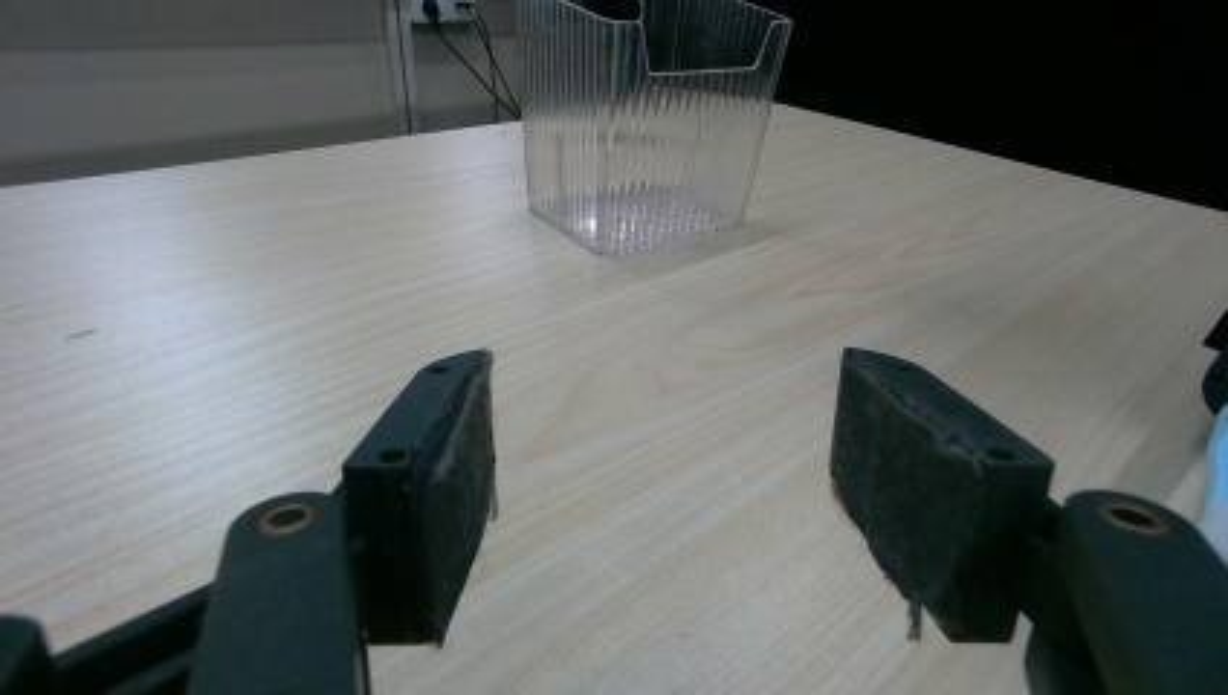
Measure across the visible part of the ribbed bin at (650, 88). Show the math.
Actual size ~ 12.1 cm
Opposite edges: (525, 127), (763, 127)
Size in the image = 763 - 525 = 238 px
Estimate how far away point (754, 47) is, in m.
0.321
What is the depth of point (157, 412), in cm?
19.4
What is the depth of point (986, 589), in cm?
7.1
